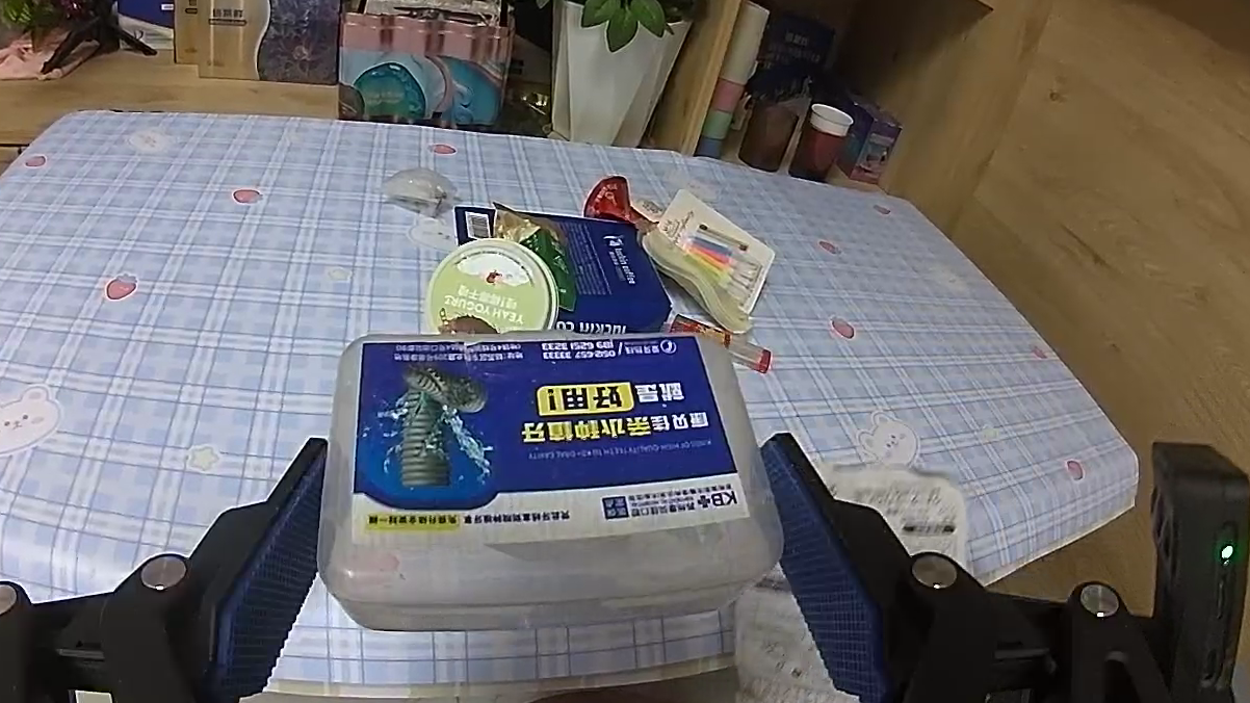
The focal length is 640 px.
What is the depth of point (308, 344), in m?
0.405
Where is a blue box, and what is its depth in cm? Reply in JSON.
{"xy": [607, 272], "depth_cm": 47.2}
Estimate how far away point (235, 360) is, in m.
0.378
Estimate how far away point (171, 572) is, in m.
0.070
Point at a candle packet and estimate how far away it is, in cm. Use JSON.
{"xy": [711, 252], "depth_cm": 52.3}
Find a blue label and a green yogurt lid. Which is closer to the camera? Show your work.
Blue label: pixel (544, 475), depth ≈ 10.1 cm
Green yogurt lid: pixel (492, 288), depth ≈ 41.1 cm
Compare the depths: 10.1 < 41.1
Closer to the camera: blue label
